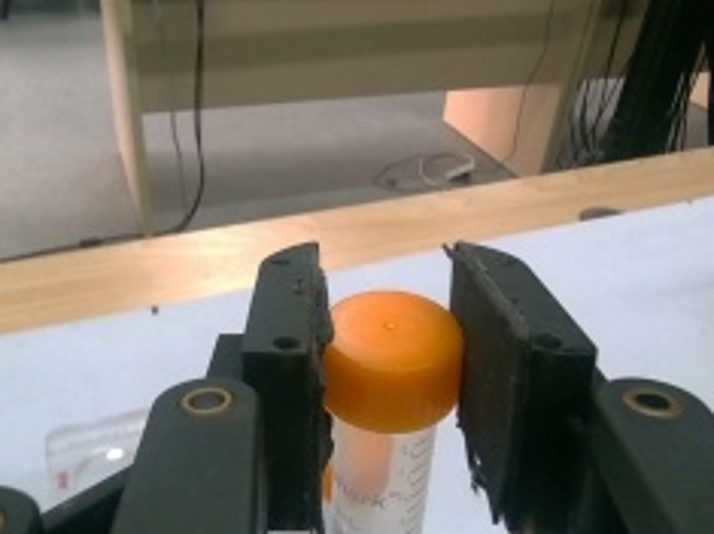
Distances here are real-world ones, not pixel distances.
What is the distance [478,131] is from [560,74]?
48.5 centimetres

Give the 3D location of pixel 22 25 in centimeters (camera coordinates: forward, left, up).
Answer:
(318.0, 164.6, 118.8)

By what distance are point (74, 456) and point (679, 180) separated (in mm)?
530

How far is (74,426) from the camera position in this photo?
0.276 m

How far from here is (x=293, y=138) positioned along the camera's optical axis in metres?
2.236

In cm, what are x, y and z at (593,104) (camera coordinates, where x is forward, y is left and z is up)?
(187.0, -64.8, 44.6)

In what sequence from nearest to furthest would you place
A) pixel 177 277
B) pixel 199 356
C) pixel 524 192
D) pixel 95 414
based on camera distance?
pixel 95 414 → pixel 199 356 → pixel 177 277 → pixel 524 192

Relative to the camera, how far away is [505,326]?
82mm

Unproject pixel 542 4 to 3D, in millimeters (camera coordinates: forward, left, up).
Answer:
(1655, -448, 639)

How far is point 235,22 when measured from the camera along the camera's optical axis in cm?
142.9

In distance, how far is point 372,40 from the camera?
156.2cm

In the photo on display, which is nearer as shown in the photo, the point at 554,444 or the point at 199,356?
the point at 554,444

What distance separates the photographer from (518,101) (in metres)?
1.978

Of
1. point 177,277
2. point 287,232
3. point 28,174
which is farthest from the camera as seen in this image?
point 28,174

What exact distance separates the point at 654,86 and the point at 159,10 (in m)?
1.058

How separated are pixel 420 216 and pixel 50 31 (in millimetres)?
3216

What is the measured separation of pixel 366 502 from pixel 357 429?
0.014 m

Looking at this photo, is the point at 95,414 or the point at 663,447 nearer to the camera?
the point at 663,447

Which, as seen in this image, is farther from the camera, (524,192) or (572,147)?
(572,147)

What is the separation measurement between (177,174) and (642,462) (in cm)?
188.3

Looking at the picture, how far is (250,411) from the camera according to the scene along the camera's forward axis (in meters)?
0.069

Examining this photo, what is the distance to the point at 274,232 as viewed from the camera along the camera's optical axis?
0.465 m

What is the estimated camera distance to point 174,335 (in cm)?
33.5
